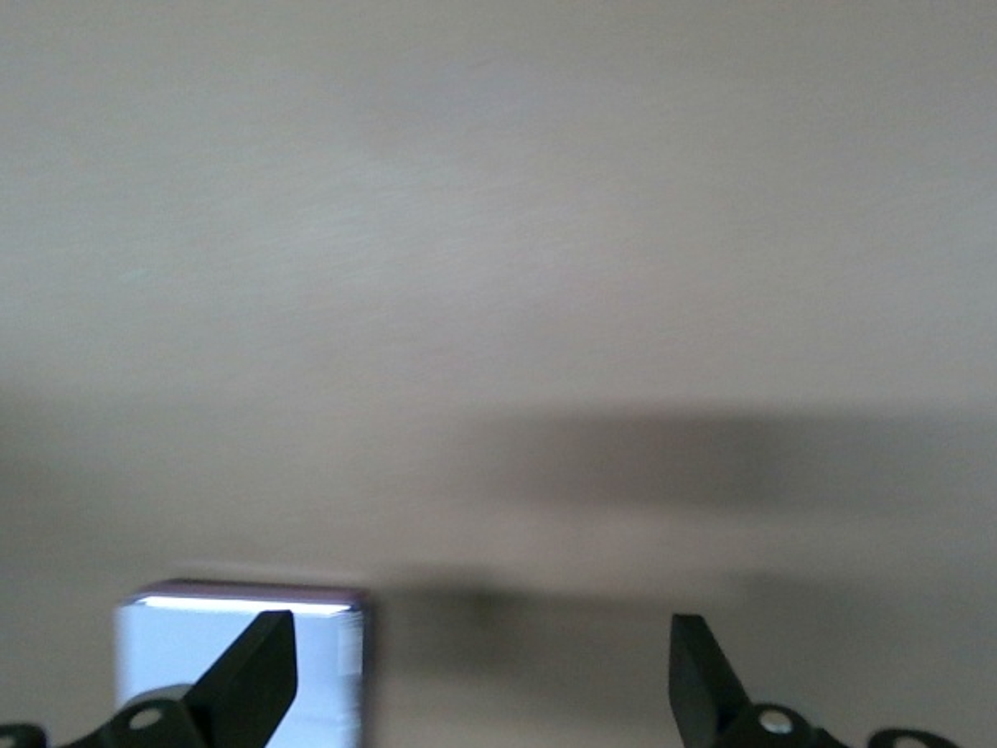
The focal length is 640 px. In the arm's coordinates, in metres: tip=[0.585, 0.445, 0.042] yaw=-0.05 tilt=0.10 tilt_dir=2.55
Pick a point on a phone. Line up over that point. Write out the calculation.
Phone: pixel (177, 625)
Where the gripper would land: (509, 569)
Error right in the picture ≈ -0.100 m
Error up in the picture ≈ -0.011 m
Picture right, in the arm's axes = (cos(yaw), sin(yaw)) = (cos(-0.05), sin(-0.05)) = (0.999, -0.050)
Picture up, in the arm's axes = (-sin(yaw), cos(yaw)) = (0.050, 0.999)
Move = error right · picture right + error up · picture up = -0.100 · (0.999, -0.050) + (-0.011) · (0.050, 0.999) = (-0.100, -0.006) m
Goal = tip + move = (0.585, 0.445) + (-0.100, -0.006) = (0.485, 0.439) m
Distance to move = √((-0.100)² + (-0.006)²) = 0.100 m
Lined up already (within 0.02 m)? 0.100 ≥ 0.02, so no
